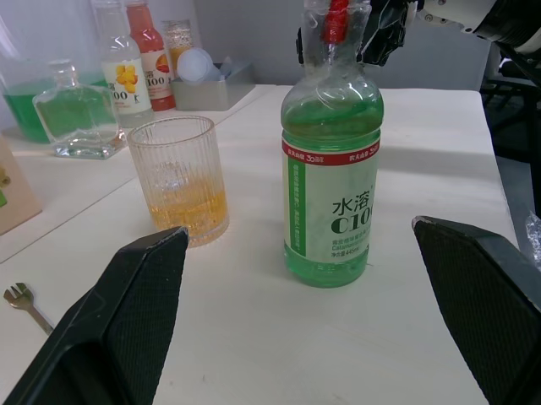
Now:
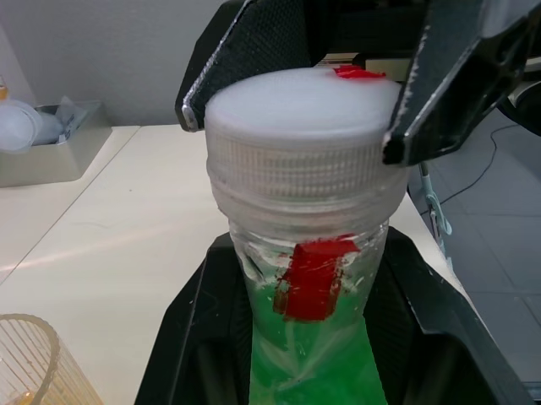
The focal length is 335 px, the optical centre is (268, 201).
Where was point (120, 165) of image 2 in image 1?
[256, 105]
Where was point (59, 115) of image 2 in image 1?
[222, 69]
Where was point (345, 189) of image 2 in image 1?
out of view
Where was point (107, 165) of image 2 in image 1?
[248, 105]
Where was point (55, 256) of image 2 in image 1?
hidden
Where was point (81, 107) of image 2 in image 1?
[237, 65]
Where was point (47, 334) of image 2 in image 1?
[209, 123]
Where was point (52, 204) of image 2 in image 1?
hidden
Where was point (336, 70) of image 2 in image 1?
out of view
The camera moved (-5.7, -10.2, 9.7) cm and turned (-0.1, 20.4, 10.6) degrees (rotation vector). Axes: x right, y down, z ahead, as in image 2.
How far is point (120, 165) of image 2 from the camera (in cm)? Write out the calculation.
In image 1: (256, 105)
Lens distortion: small
Without the rotation = (256, 105) rotated by (0.1, -20.4, -10.6) degrees = (110, 112)
Parallax in y = 112 − 165 = -53 px
Pixels from centre = 112 − 201 = -89 px
Depth = (focal length × move down − pixels from centre × move ahead) / parallax = (335 × (-10.2) − (-89) × 9.7) / (-53) = (-3417 − (-863.3)) / (-53) = -2553.7 / (-53) = 48.2 cm
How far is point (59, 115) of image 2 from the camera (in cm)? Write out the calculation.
In image 1: (222, 69)
Lens distortion: small
Without the rotation = (222, 69) rotated by (0.1, -20.4, -10.6) degrees = (60, 74)
Parallax in y = 74 − 115 = -41 px
Pixels from centre = 74 − 201 = -127 px
Depth = (focal length × move down − pixels from centre × move ahead) / parallax = (335 × (-10.2) − (-127) × 9.7) / (-41) = (-3417 − (-1231.9)) / (-41) = -2185.1 / (-41) = 53.3 cm
